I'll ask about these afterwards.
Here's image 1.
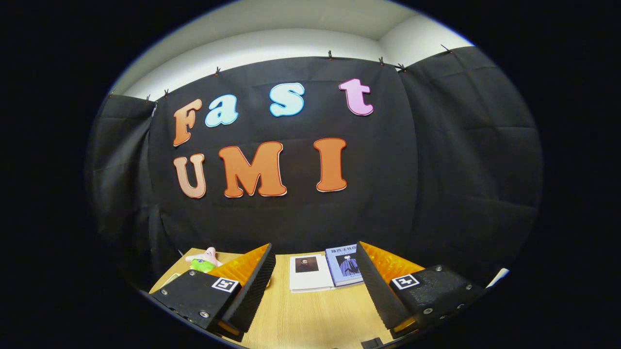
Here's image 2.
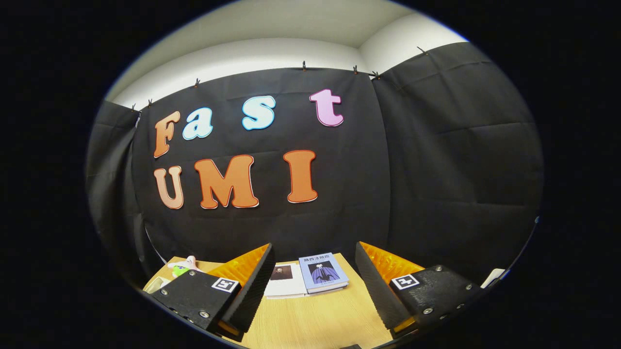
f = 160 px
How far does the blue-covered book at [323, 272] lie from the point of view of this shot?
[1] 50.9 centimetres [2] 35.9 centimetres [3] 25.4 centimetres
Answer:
1
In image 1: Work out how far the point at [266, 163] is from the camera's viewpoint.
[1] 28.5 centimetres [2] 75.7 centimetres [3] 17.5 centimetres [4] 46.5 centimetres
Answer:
2
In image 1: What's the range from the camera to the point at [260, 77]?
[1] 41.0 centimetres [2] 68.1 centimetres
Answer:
2
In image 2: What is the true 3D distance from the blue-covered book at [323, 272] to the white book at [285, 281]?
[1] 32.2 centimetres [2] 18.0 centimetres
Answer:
2
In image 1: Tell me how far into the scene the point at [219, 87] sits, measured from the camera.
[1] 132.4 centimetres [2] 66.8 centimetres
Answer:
2
